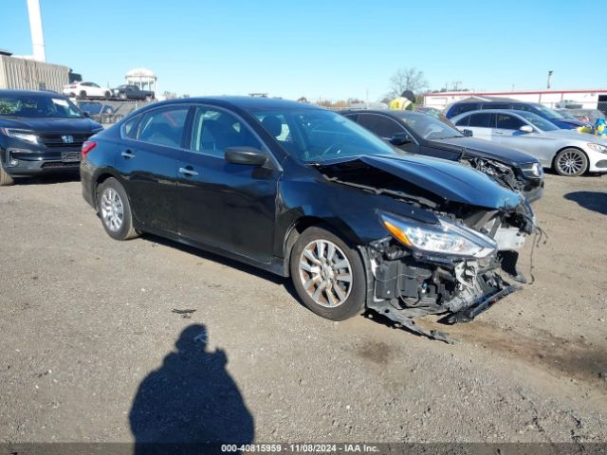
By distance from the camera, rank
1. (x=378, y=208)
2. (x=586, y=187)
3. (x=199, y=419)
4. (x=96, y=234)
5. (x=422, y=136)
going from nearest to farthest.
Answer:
1. (x=199, y=419)
2. (x=378, y=208)
3. (x=96, y=234)
4. (x=422, y=136)
5. (x=586, y=187)

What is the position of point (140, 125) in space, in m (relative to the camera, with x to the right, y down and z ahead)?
(-1.81, -1.13, 5.60)

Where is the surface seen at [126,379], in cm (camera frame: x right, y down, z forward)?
(-111, 96, 317)

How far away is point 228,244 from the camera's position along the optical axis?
15.0 ft

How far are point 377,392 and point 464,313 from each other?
3.24 feet

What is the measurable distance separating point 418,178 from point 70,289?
321cm

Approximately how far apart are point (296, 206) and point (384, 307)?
3.43 ft

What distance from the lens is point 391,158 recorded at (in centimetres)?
431

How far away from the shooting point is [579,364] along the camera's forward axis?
347cm

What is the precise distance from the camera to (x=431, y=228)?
137 inches

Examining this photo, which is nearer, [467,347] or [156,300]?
[467,347]

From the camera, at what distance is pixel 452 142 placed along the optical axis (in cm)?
834

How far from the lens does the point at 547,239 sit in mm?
6496

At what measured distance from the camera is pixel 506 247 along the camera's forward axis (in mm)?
4227

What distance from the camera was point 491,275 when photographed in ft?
13.3

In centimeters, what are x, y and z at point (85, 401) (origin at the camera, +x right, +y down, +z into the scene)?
(-127, 102, 295)

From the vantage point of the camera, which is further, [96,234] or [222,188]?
[96,234]

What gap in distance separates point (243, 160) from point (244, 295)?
1.22 meters

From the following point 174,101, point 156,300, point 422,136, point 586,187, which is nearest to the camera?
point 156,300

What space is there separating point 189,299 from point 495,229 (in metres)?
2.64

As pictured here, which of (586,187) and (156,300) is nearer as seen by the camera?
(156,300)

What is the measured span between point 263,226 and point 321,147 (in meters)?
0.95

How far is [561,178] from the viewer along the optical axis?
11.6 metres
